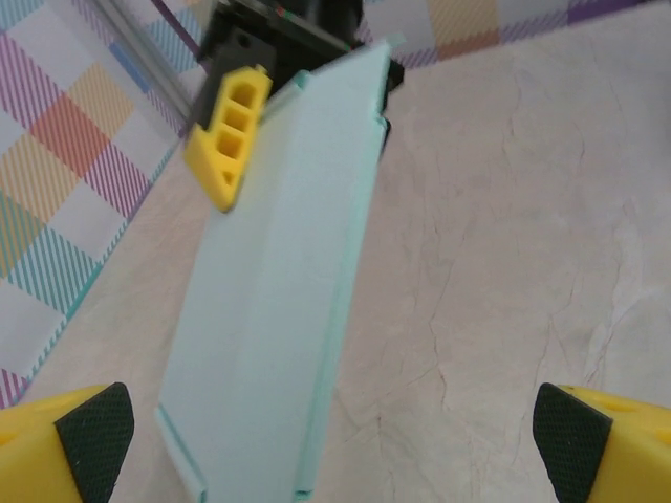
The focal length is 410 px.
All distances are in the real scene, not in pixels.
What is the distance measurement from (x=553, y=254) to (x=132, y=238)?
52.9 centimetres

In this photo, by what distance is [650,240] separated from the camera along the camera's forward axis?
0.300m

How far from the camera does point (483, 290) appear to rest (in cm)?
32.7

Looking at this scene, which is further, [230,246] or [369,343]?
[369,343]

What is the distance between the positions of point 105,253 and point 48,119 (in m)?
0.197

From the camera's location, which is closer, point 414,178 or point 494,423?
point 494,423

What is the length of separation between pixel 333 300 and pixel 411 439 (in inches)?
8.07

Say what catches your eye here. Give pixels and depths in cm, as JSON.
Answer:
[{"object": "paper box", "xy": [278, 305], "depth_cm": 13.2}]

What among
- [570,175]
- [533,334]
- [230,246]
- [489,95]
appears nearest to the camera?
[230,246]

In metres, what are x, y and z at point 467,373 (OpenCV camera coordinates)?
(0.098, 0.086, 0.292)

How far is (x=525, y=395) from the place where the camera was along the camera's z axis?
26.9cm

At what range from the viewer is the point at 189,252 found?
512mm

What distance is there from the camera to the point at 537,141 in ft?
1.325

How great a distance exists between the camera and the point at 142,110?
0.706 metres

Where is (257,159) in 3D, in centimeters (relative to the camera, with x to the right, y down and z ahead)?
(-3.1, -4.1, 18.0)

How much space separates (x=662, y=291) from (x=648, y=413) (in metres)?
0.261

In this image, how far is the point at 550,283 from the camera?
0.309 meters

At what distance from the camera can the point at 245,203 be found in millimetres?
177
